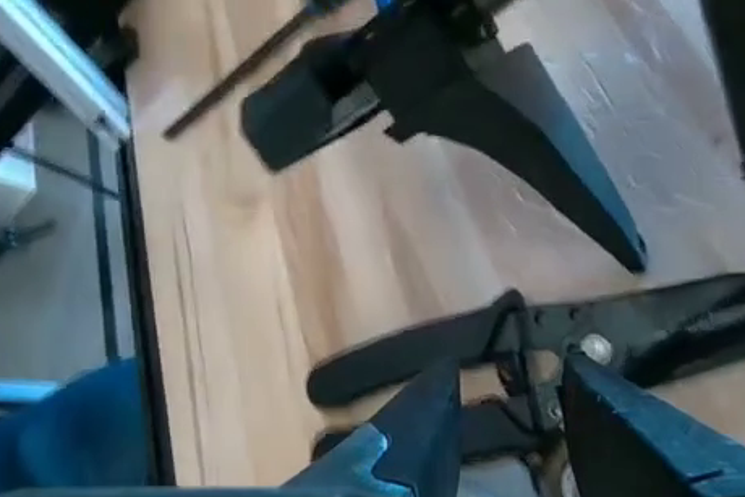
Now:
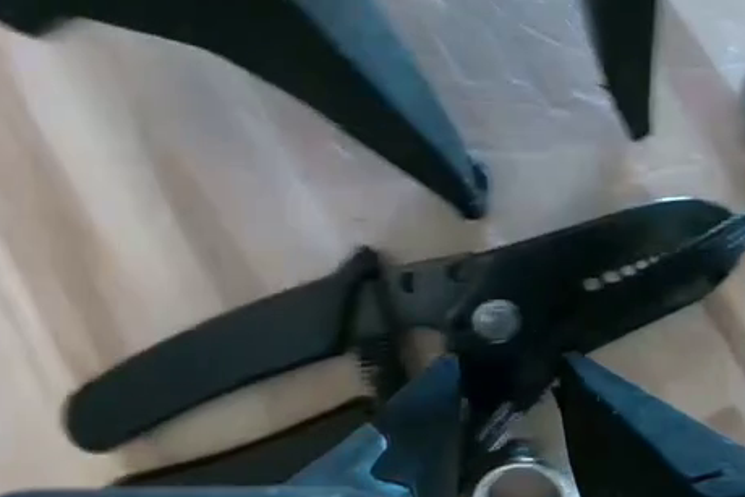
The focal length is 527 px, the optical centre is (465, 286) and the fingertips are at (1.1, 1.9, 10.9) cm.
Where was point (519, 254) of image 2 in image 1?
[618, 304]
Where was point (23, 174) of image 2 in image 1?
[308, 226]
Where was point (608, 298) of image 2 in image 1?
[682, 341]
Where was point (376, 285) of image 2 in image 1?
[518, 316]
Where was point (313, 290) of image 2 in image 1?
[475, 316]
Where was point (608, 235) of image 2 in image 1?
[688, 294]
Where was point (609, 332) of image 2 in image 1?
[680, 369]
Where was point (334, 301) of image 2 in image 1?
[488, 324]
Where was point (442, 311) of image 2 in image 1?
[561, 340]
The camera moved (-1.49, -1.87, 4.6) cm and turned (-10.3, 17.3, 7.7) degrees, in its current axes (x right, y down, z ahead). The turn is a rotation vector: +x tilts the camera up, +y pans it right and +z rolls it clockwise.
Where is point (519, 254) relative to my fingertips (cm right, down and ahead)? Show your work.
Match in image 1: (618, 304)
Lens distortion: small
With the camera's turn undone = (618, 304) rotated by (10.3, -17.3, -7.7) degrees = (450, 200)
Parallax in x = 450 − 519 = -69 px
Pixels from centre = 450 − 465 = -15 px
Depth = (focal length × move right − pixels from centre × move ahead) ÷ parallax = (527 × (-1.49) − (-15) × 4.6) ÷ (-69) = (-785.23 − (-69)) ÷ (-69) = -716.23 ÷ (-69) = 10.4 cm
Right of the camera = (x − centre x) × depth ÷ focal length = (519 − 465) × 10.4 ÷ 527 = 1.1 cm
Down from the camera = (y − centre y) × depth ÷ focal length = (254 − 286) × 10.4 ÷ 527 = -0.6 cm
From the fingertips = (right, down, depth) − fingertips = (1.1, -0.6, 10.4) − (1.1, 1.9, 10.9) = (0.0, -2.5, -0.5) cm
Is that point where the fingertips would close? no
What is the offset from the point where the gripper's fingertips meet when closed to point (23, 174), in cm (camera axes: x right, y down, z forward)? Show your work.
Match in image 1: (308, 226)
Lens distortion: too large to triangulate
Depth by eye ≈ 14.6 cm
Right of the camera ≈ -12.4 cm
Down from the camera ≈ -3.2 cm
From the fingertips = (right, down, depth) − fingertips = (-12.4, -3.2, 14.6) − (1.1, 1.9, 10.9) = (-13.5, -5.1, 3.7) cm
Is that point where the fingertips would close? no
